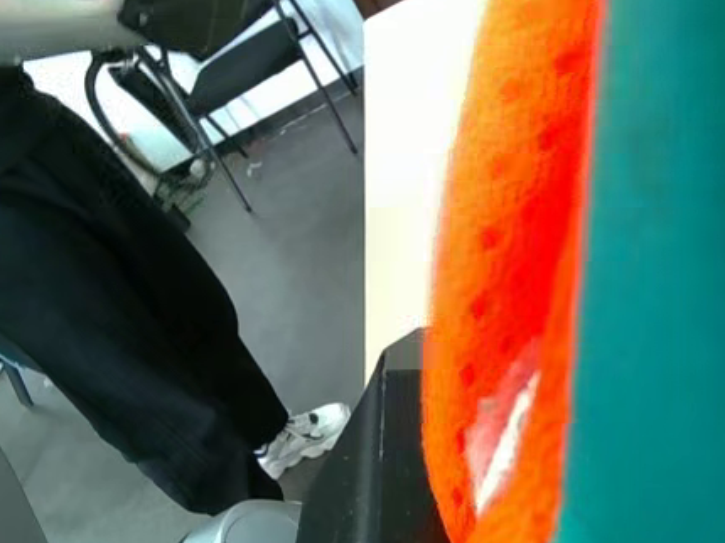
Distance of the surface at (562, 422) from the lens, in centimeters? 7.0 cm
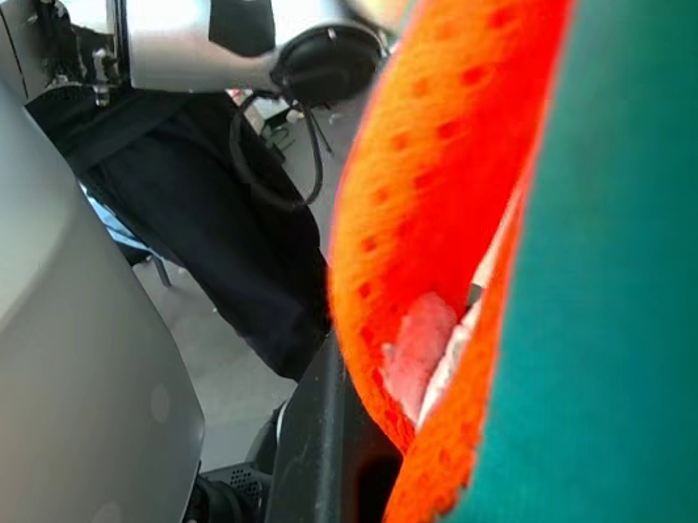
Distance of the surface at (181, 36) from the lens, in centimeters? 30.3 cm
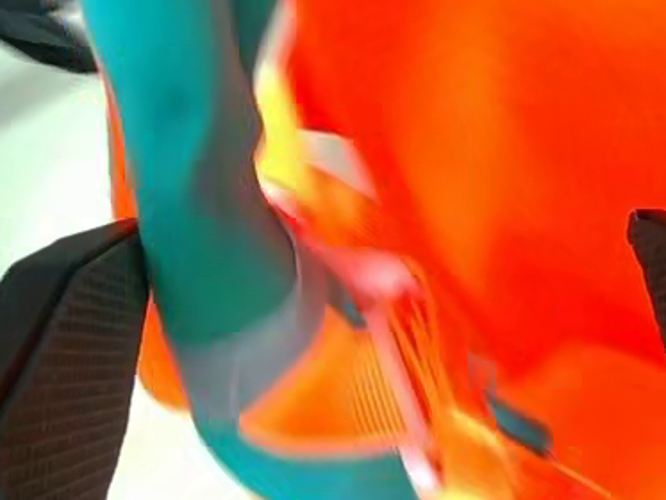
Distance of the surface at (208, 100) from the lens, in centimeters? 8.5 cm
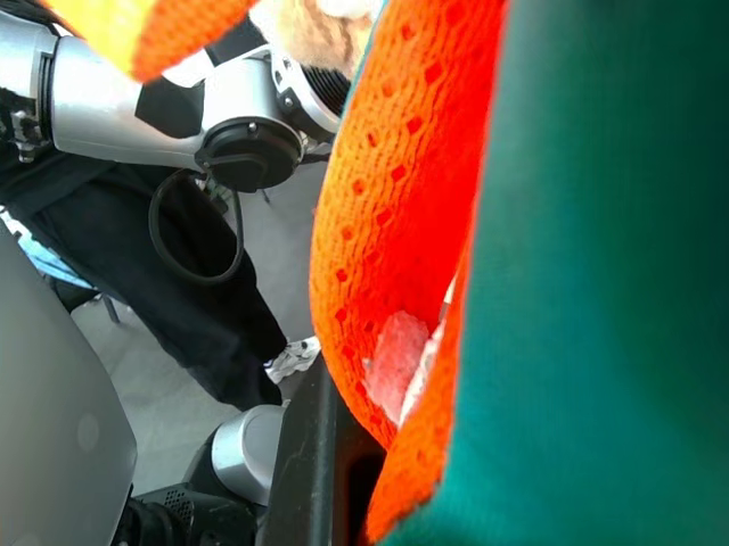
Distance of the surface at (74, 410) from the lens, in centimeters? 21.4 cm
